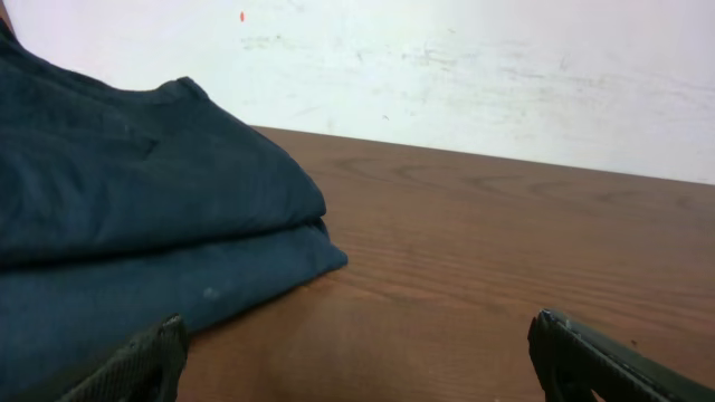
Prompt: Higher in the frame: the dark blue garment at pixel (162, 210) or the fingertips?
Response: The dark blue garment at pixel (162, 210)

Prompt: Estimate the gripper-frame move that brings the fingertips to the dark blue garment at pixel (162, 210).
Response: 12.1 cm to the left, then 3.0 cm down, then 12.5 cm forward

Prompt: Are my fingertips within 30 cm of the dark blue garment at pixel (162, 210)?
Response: Yes

